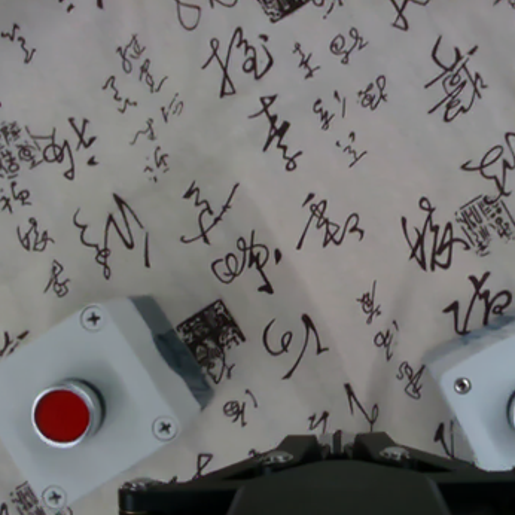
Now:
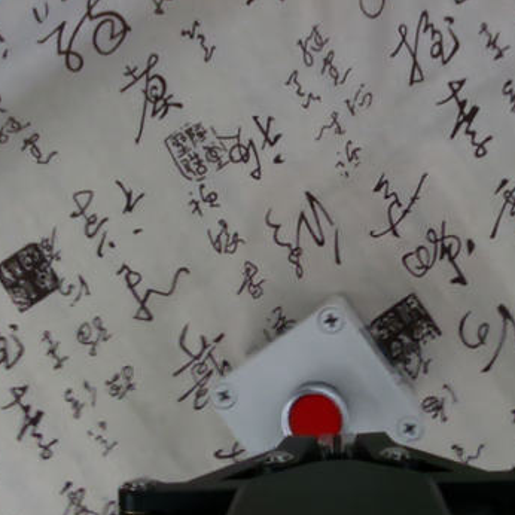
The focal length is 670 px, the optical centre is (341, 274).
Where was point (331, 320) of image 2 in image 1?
[93, 319]
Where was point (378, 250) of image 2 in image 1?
[188, 256]
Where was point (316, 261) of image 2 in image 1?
[124, 263]
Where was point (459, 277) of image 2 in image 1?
[265, 285]
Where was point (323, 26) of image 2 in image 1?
[141, 35]
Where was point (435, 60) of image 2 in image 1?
[247, 75]
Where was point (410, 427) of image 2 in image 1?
[165, 427]
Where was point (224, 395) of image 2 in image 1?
out of view
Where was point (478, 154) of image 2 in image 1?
[289, 167]
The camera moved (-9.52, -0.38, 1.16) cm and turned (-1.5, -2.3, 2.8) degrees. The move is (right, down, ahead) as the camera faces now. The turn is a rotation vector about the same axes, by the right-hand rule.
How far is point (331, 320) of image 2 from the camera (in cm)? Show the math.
Match in image 1: (93, 319)
Lens distortion: small
Corrected for the turn = (93, 319) rotated by (1.5, 2.3, -2.8) degrees = (126, 312)
Shift in x = 126 − 331 = -205 px
Pixels from centre = 126 − 341 = -215 px
Depth = (focal length × move right − pixels from centre × move ahead) ÷ shift = (670 × (-9.52) − (-215) × 1.16) ÷ (-205) = (-6378.4 − (-249.4)) ÷ (-205) = -6129 ÷ (-205) = 29.9 cm
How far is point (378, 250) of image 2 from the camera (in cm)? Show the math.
Match in image 1: (188, 256)
Lens distortion: small
Corrected for the turn = (188, 256) rotated by (1.5, 2.3, -2.8) degrees = (215, 245)
Shift in x = 215 − 378 = -163 px
Pixels from centre = 215 − 341 = -126 px
Depth = (focal length × move right − pixels from centre × move ahead) ÷ shift = (670 × (-9.52) − (-126) × 1.16) ÷ (-163) = (-6378.4 − (-146.16)) ÷ (-163) = -6232.24 ÷ (-163) = 38.2 cm
